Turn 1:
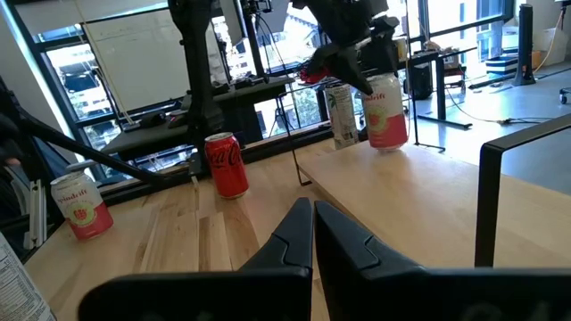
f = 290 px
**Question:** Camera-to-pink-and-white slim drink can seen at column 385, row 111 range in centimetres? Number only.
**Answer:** 48

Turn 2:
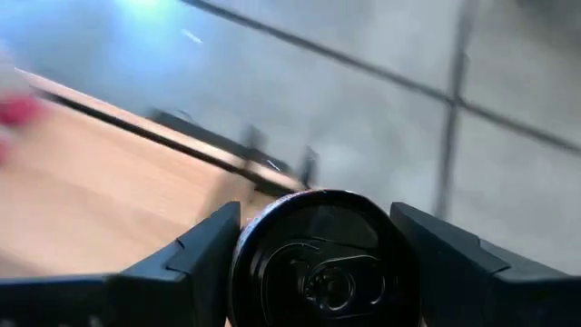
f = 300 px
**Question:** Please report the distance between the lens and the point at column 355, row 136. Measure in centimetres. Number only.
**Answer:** 157

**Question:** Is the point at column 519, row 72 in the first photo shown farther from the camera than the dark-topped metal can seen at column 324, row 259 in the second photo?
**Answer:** yes

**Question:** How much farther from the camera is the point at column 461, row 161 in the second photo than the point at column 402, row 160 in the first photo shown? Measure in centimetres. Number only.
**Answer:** 113

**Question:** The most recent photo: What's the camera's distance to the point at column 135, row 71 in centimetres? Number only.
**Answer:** 156

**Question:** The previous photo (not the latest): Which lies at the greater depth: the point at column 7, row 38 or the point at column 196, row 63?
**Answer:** point at column 7, row 38

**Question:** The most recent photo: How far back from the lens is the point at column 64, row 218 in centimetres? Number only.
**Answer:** 37

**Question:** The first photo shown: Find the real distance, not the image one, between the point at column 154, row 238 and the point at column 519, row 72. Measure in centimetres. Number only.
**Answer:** 489

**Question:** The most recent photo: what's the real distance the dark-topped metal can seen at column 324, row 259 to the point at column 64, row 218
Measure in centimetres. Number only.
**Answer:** 43

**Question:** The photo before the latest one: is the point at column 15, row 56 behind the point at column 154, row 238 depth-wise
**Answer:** yes

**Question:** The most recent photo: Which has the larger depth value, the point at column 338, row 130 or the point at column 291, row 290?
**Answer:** point at column 338, row 130

